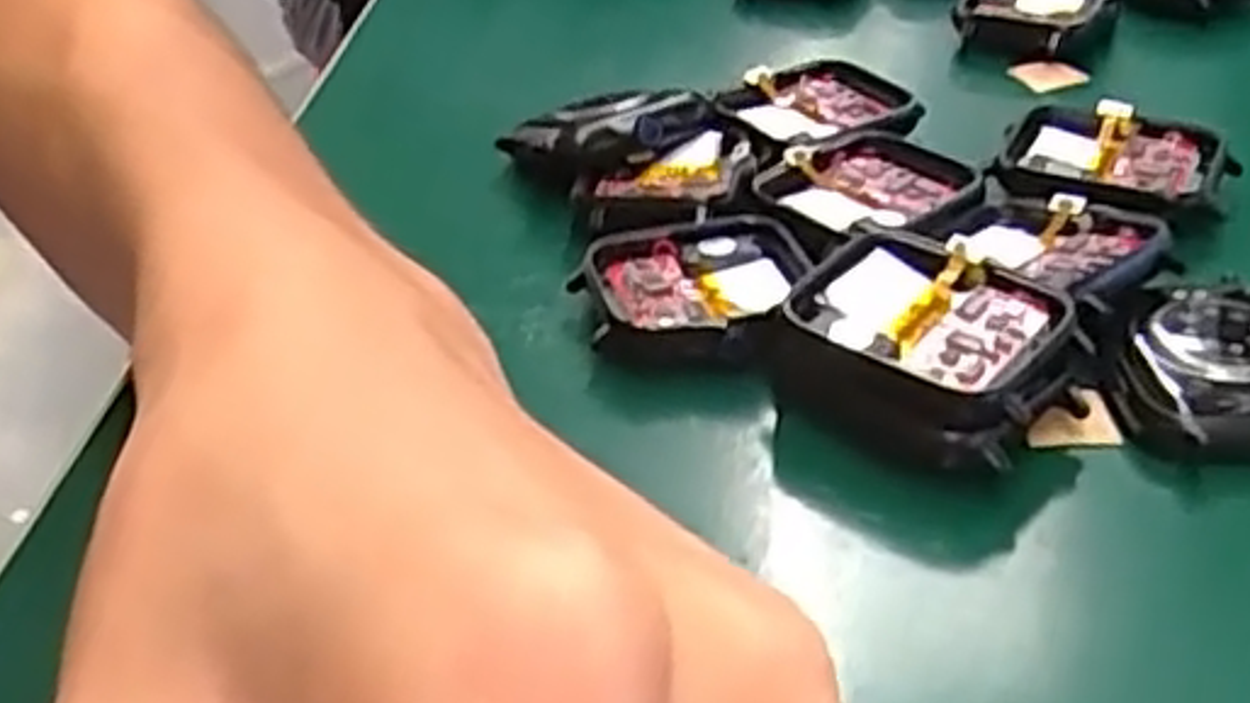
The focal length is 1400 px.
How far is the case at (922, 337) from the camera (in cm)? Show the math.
Edges: (800, 283), (1046, 412)
Physical span ~ 4.8 cm
Apparent span = sqrt((1046 - 800)**2 + (412 - 283)**2) = 278 px
Distance from the camera = focal length * physical span / apparent span = 1400 * 4.8 / 278 = 24.2 cm
